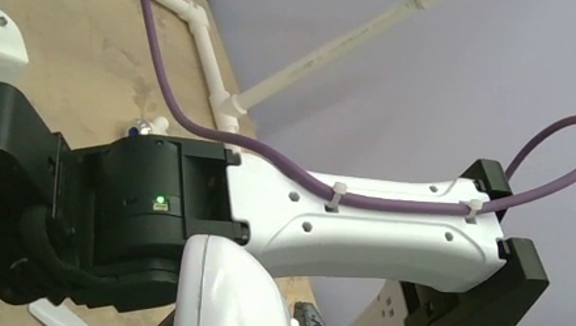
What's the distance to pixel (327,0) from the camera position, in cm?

104.1 centimeters.

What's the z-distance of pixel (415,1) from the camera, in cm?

75.1 centimeters.

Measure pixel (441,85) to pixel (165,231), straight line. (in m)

0.753 meters.

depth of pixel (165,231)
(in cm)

26.3 centimeters.

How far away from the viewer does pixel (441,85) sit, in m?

0.932 meters.

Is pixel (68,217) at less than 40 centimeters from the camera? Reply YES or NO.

YES.

